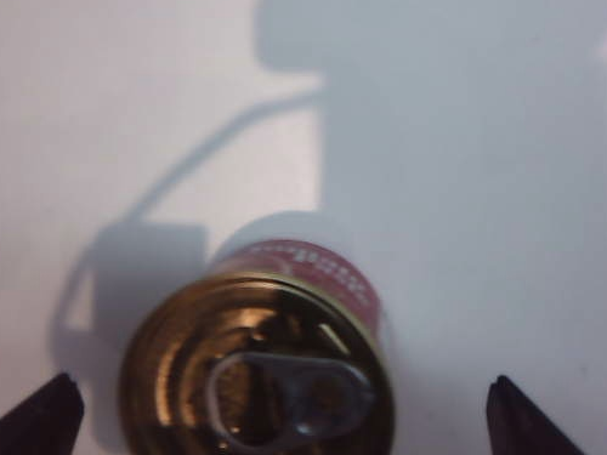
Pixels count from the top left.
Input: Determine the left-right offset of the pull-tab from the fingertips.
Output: Roughly 0.006 m right.
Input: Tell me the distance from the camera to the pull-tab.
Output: It's roughly 0.110 m from the lens.
